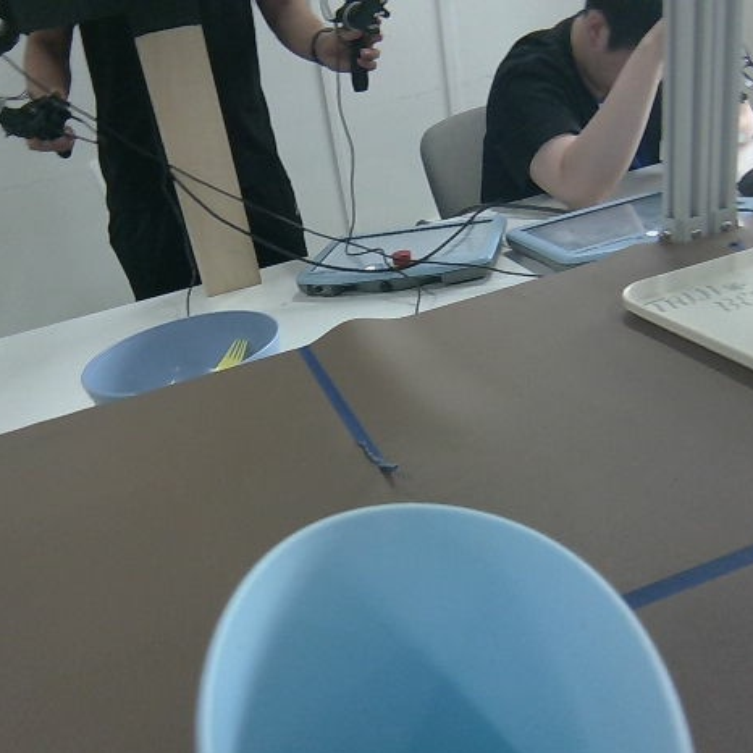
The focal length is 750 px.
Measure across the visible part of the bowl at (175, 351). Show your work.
Real span ≈ 19.7 cm
Edge pixels: (81, 380), (276, 322)
Apparent span = √((276 − 81)² + (380 − 322)²) = 203 px
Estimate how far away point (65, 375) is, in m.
1.016
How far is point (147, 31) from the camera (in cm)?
106.0
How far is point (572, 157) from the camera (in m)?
1.203
